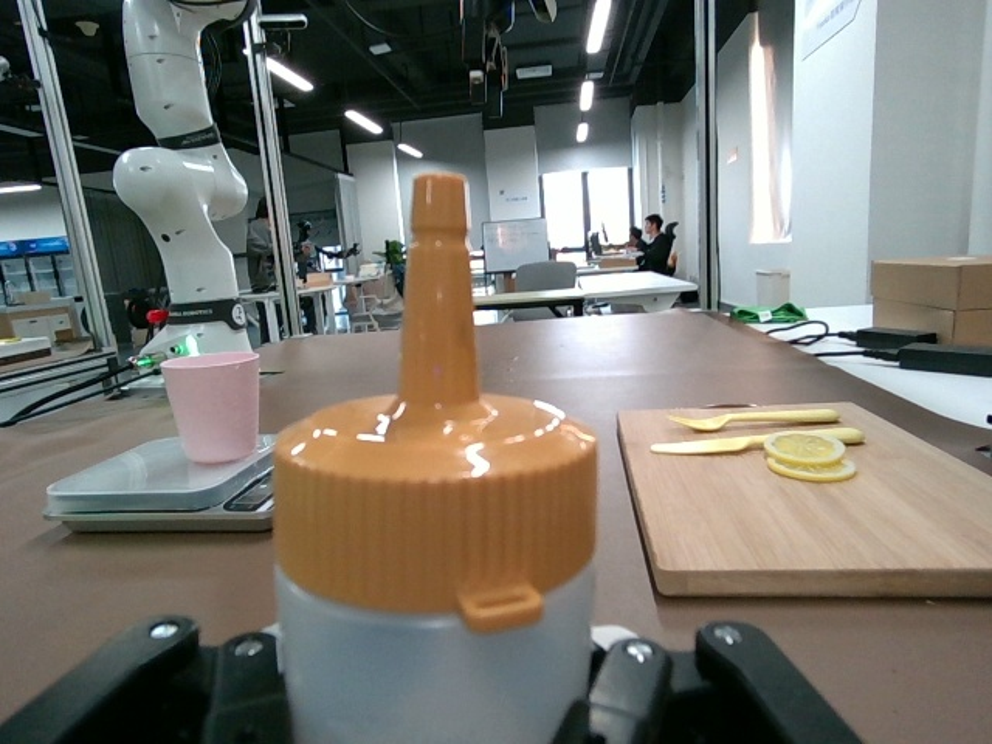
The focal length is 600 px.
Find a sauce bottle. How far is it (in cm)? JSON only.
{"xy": [436, 527], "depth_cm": 7.5}
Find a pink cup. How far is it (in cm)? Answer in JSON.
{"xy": [213, 405], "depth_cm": 47.6}
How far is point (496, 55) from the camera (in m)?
0.838
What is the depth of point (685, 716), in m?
0.095
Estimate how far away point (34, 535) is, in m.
0.469
